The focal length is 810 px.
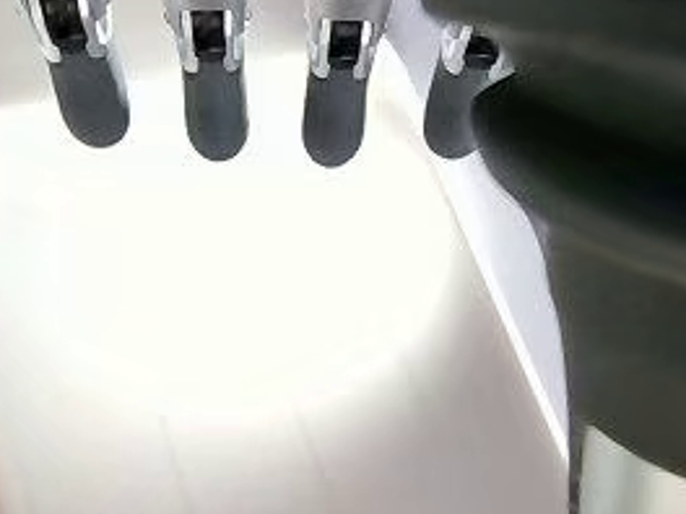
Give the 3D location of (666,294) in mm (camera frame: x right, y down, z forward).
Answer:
(23, 3, 62)

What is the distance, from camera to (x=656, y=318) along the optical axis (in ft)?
0.207

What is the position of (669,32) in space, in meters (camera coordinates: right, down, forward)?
(0.020, -0.014, 0.054)

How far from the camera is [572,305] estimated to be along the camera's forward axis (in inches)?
2.80

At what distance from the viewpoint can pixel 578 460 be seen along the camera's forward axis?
0.080 m

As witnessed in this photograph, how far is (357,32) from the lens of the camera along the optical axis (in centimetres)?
16.1

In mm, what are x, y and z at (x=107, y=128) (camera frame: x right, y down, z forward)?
(-53, -30, 182)

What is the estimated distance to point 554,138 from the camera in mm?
65

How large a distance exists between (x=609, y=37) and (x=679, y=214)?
1.3cm

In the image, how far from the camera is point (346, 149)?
0.192 metres

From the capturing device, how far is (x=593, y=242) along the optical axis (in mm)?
64

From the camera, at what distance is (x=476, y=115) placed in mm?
75

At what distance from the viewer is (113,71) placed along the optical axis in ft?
0.554

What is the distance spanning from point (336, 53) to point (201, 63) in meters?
0.030
